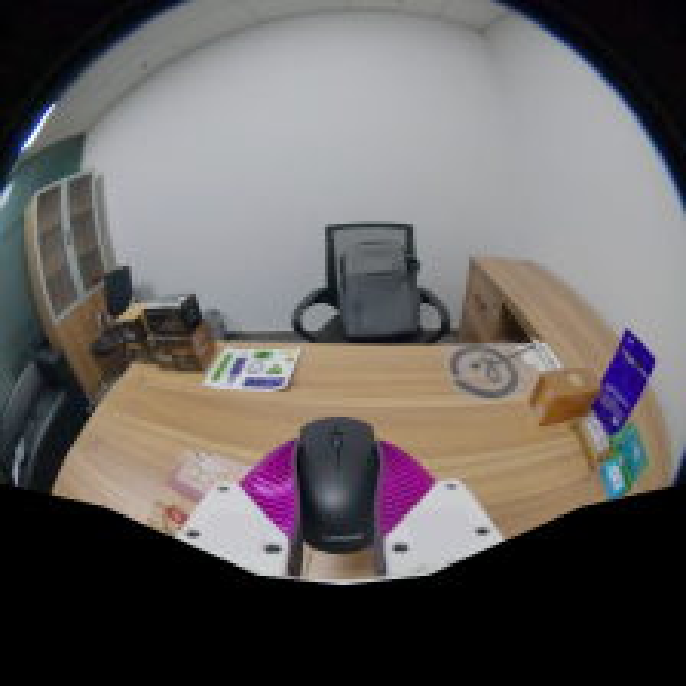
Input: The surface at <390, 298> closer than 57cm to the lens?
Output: no
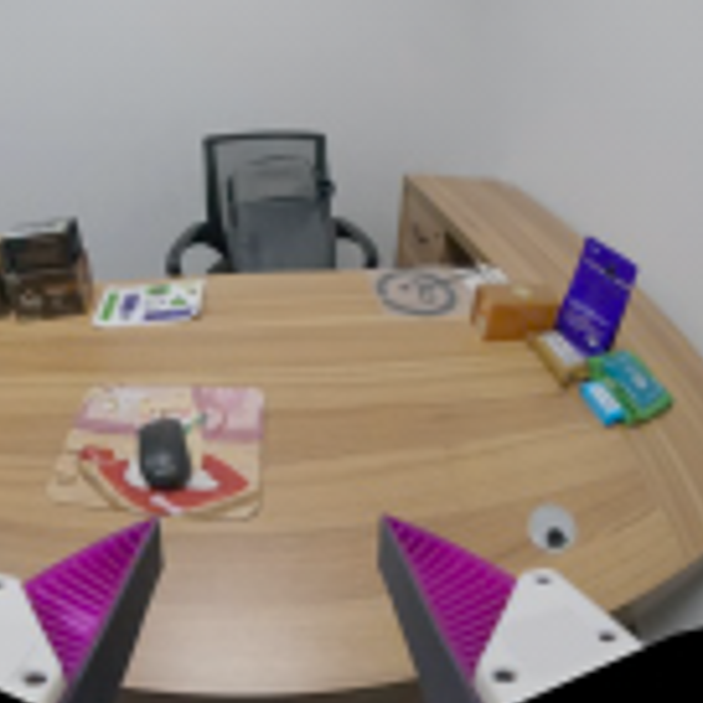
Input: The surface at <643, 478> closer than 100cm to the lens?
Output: yes
